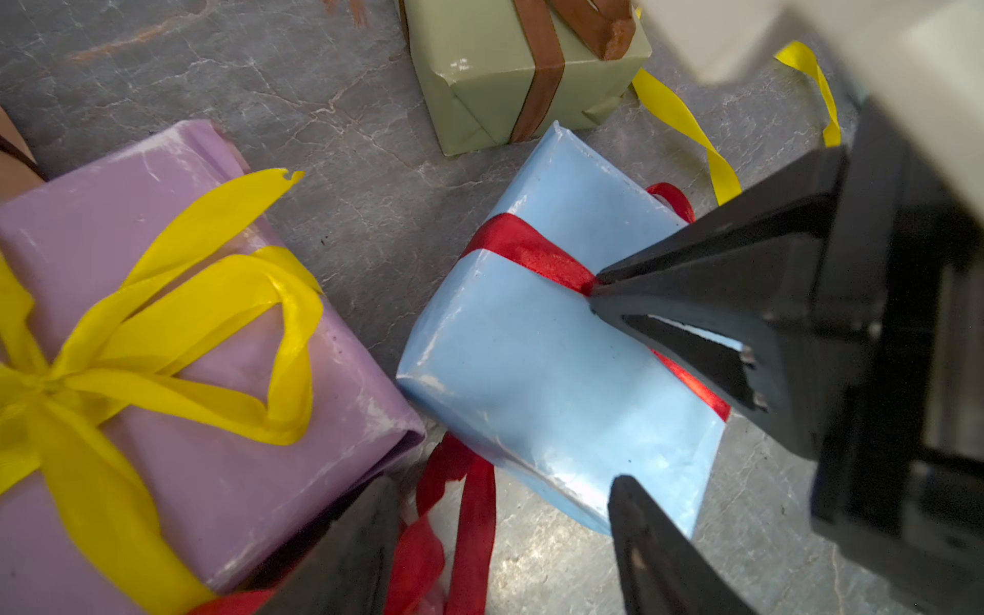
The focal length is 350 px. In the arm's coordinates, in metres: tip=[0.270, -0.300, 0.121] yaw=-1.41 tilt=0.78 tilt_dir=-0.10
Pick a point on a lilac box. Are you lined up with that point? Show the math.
Lilac box: at (214, 451)
Spot straight below the gripper: (452, 456)
Offset right in the image ≈ -0.080 m
Offset up in the image ≈ 0.011 m
Image right, in the arm's axes = (cos(yaw), sin(yaw)) = (cos(-1.41), sin(-1.41)) = (0.160, -0.987)
Image up, in the arm's axes = (-sin(yaw), cos(yaw)) = (0.987, 0.160)
Move = offset right × image right + offset up × image up = -0.080 × (0.160, -0.987) + 0.011 × (0.987, 0.160) = (-0.002, 0.081) m
New position = tip + move = (0.270, -0.300) + (-0.002, 0.081) = (0.268, -0.219) m
Length of the move = √((-0.002)² + 0.081²) = 0.081 m
Lined up (within 0.02 m)? 0.081 ≥ 0.02, so no
